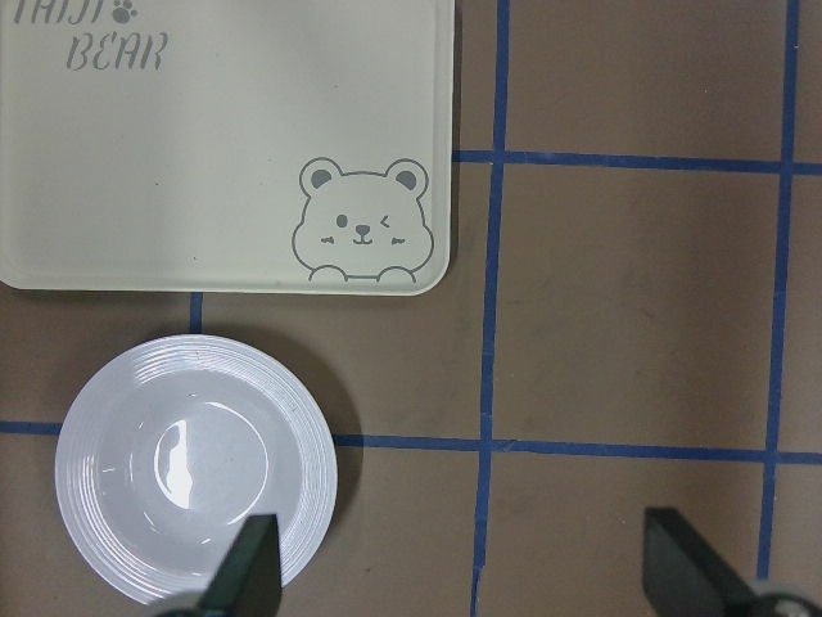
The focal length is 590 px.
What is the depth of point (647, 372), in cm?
49.3
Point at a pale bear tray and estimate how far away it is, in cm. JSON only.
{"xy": [218, 143], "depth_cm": 48.6}
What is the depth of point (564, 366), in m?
0.49
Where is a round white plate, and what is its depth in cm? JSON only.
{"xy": [194, 468], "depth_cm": 49.5}
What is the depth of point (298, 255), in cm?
48.9
